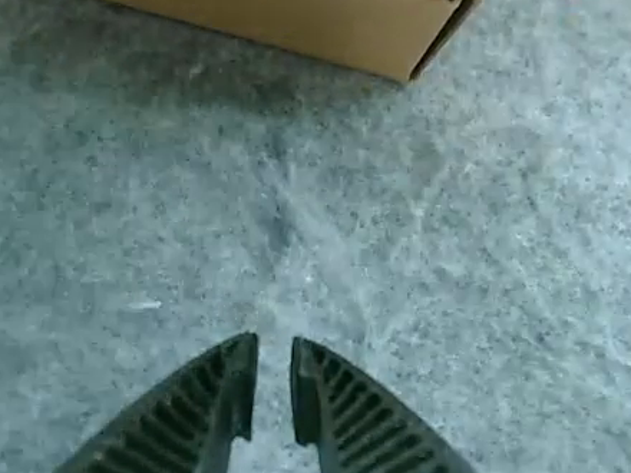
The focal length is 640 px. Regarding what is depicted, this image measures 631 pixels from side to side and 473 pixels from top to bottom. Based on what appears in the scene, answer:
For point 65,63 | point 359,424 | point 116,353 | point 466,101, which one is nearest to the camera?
point 359,424

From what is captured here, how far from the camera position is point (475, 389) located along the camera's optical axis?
0.165m

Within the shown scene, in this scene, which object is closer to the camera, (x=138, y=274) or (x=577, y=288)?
(x=138, y=274)

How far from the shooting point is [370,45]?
0.178m

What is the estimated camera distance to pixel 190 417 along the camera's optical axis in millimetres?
104

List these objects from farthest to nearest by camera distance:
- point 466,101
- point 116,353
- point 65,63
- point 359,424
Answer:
point 466,101 > point 65,63 > point 116,353 > point 359,424

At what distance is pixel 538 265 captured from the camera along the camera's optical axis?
181 mm

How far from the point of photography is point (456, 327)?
0.169m

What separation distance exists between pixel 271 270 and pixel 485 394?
63mm

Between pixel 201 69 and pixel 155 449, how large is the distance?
11.2 cm

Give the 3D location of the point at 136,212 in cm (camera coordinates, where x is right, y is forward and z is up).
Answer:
(-4.4, 16.0, 0.6)

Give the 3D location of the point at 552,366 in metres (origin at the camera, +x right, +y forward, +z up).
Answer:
(0.063, 0.172, -0.035)

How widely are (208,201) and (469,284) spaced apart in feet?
0.239

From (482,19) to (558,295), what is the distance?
9.1 cm

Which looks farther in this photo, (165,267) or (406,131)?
(406,131)

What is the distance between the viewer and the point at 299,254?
166mm

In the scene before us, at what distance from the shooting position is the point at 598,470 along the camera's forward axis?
0.166 m

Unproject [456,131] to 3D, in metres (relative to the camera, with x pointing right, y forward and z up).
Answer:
(0.041, 0.189, 0.031)

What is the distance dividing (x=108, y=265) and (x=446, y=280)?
8.7 cm

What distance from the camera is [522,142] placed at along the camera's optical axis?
0.634ft

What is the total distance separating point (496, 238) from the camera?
0.181 m

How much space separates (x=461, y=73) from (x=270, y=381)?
10.9 centimetres

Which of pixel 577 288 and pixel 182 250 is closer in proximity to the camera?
pixel 182 250
